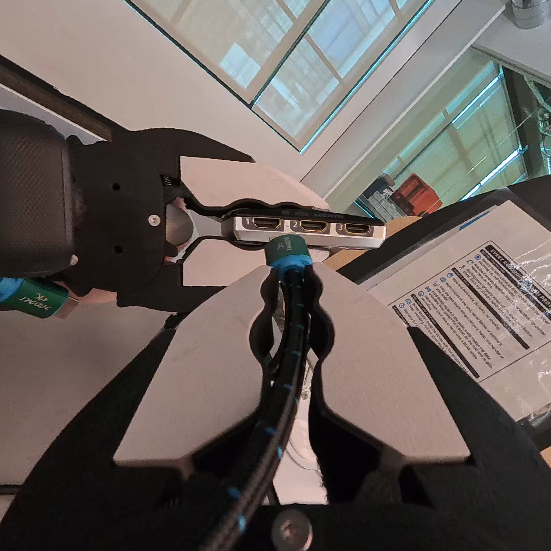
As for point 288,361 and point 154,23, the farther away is point 154,23.
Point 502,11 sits 2.85 m from the camera.
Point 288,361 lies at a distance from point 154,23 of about 2.99 m.
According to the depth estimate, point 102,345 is 0.40 m from the camera.
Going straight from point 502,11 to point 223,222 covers 3.88 m.
